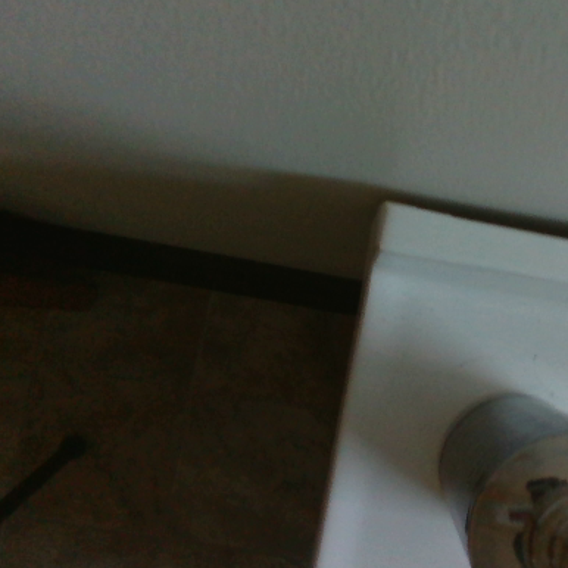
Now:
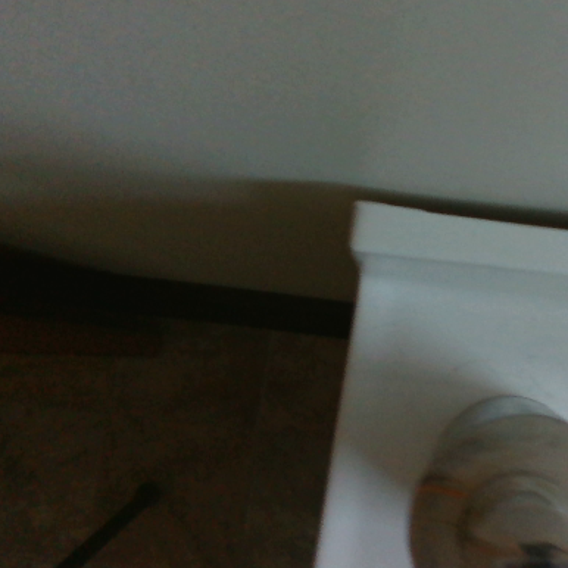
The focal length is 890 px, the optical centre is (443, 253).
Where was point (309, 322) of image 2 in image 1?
[252, 283]
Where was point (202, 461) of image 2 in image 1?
[132, 416]
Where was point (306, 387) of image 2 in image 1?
[245, 347]
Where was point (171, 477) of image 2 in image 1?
[99, 431]
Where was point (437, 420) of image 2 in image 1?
[444, 412]
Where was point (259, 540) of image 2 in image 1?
[188, 498]
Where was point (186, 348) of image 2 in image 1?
[121, 300]
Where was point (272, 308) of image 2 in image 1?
[215, 265]
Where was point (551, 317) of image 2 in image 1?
[561, 318]
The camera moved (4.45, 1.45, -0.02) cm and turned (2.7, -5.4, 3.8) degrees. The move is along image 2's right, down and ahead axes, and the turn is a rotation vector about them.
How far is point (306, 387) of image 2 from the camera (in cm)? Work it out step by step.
Match in image 1: (245, 347)
Lens distortion: small
Without the rotation = (245, 347) rotated by (-2.7, 5.4, -3.8) degrees = (338, 398)
Disparity in x = 338 - 306 = 32 px
Pixels from centre = 338 - 443 = -105 px
Depth = (focal length * move right - pixels from centre * move ahead) / disparity = (890 * 4.45 - (-105) * (-0.02)) / 32 = (3960.5 - 2.1) / 32 = 3958.4 / 32 = 123.7 cm
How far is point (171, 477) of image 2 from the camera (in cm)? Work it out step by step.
Match in image 1: (99, 431)
Lens distortion: small
Without the rotation = (99, 431) rotated by (-2.7, 5.4, -3.8) degrees = (203, 488)
Disparity in x = 203 - 171 = 32 px
Pixels from centre = 203 - 443 = -240 px
Depth = (focal length * move right - pixels from centre * move ahead) / disparity = (890 * 4.45 - (-240) * (-0.02)) / 32 = (3960.5 - 4.8) / 32 = 3955.7 / 32 = 123.6 cm
